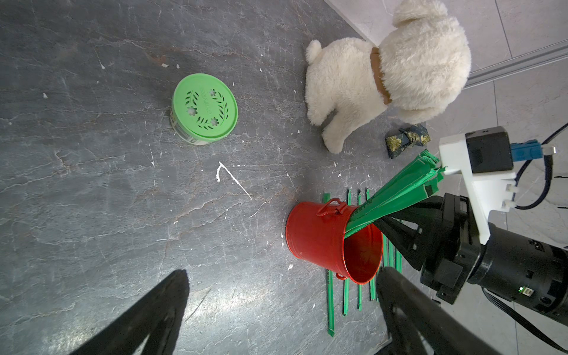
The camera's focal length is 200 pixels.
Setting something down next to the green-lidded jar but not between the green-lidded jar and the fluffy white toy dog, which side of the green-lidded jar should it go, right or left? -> left
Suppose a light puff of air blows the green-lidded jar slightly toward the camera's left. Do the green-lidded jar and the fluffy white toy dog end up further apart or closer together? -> further apart
